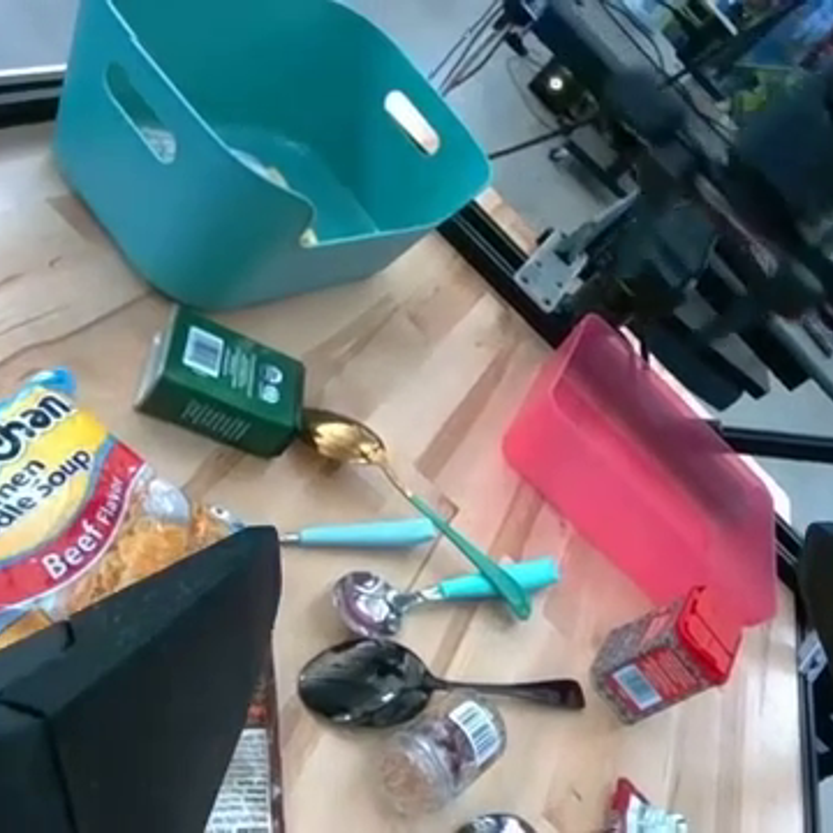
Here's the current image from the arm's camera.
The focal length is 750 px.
Input: Shifting the gripper to the camera's left: is that moving closer to the dark spoon at (369, 683)?
Output: yes
Input: Seen from the camera, to align the gripper with the dark spoon at (369, 683), should I move the gripper left or right?
Output: left
